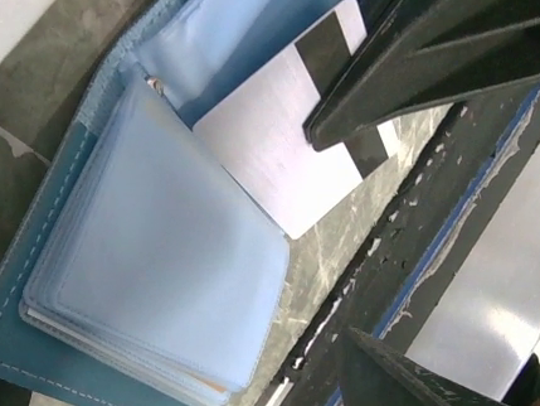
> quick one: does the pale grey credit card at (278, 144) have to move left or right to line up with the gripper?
left
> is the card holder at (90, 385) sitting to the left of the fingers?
yes
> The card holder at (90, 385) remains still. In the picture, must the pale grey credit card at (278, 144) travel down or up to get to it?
down
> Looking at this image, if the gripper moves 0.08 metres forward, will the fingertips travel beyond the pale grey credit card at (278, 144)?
yes
